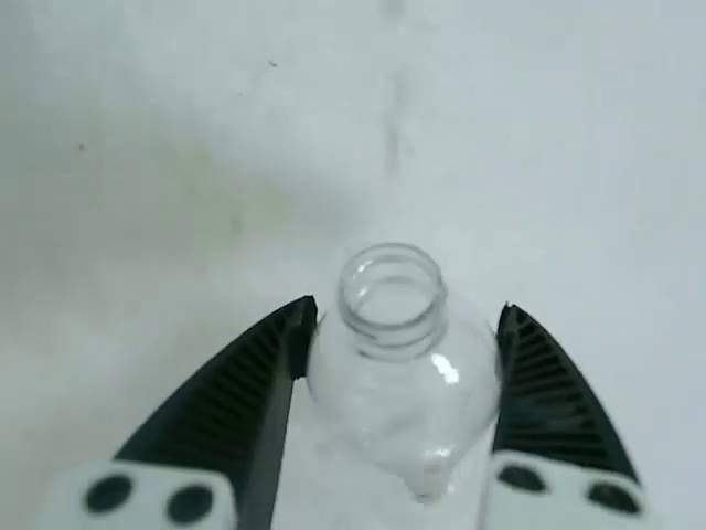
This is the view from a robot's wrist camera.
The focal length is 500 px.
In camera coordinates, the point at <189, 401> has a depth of 3.7 inches.
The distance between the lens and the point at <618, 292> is 7.8 inches.
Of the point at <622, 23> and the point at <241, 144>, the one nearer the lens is the point at <241, 144>.
